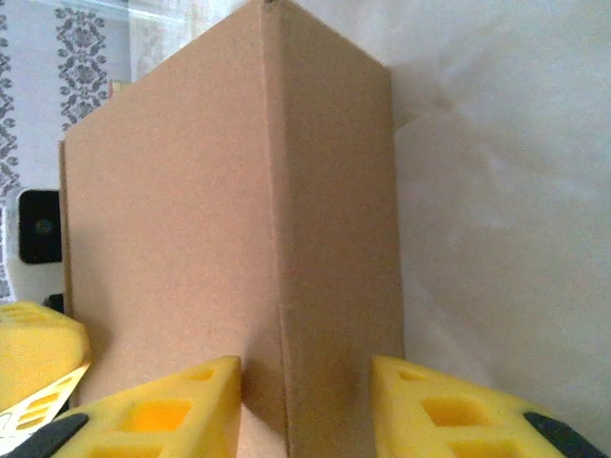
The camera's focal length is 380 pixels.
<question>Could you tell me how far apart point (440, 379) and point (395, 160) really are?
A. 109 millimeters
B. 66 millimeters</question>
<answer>B</answer>
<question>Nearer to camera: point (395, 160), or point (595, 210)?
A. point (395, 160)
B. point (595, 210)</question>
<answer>B</answer>
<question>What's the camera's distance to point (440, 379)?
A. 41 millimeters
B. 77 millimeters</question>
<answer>B</answer>
